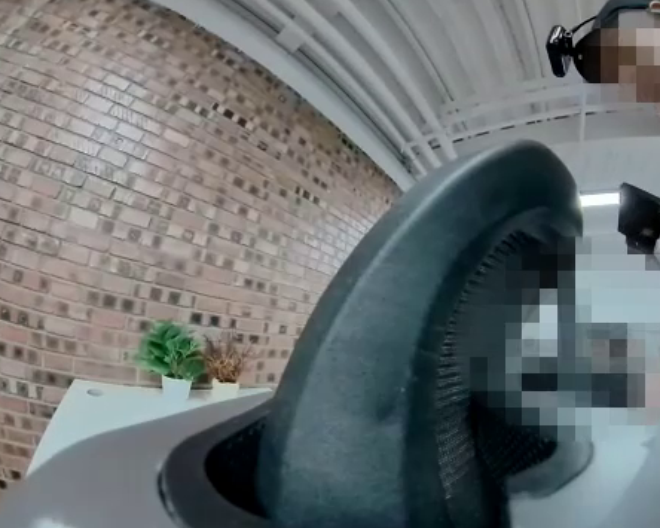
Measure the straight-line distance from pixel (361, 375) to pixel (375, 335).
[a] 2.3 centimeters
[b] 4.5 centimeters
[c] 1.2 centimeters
[c] 1.2 centimeters
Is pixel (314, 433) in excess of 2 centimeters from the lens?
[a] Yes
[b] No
[a] Yes
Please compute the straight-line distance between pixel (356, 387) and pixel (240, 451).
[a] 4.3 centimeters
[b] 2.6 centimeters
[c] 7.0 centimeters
[a] 4.3 centimeters
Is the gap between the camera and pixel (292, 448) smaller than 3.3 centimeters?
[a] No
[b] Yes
[a] No
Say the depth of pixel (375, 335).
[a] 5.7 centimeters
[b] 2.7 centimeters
[a] 5.7 centimeters
